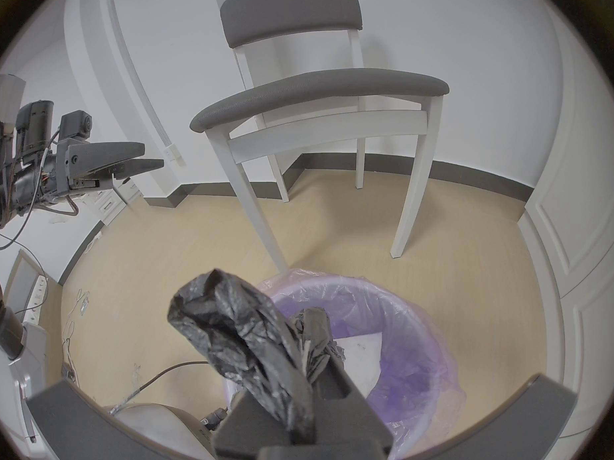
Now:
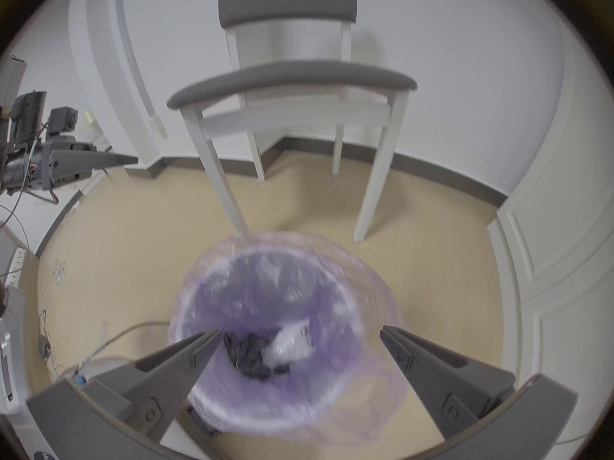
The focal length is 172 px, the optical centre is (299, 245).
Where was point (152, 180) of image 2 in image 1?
[174, 208]
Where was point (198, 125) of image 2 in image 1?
[227, 147]
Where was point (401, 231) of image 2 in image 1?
[437, 240]
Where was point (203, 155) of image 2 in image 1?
[233, 179]
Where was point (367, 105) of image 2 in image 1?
[405, 114]
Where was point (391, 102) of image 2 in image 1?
[426, 109]
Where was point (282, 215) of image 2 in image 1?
[312, 236]
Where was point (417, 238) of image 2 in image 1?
[454, 245]
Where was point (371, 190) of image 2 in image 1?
[410, 202]
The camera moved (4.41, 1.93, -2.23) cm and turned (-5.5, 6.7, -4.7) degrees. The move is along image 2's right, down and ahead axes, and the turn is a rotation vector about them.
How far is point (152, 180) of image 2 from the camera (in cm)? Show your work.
In image 1: (174, 208)
Lens distortion: too large to triangulate
Estimated depth: about 89.1 cm
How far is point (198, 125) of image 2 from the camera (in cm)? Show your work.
In image 1: (227, 147)
Lens distortion: too large to triangulate
Estimated depth: about 21.8 cm
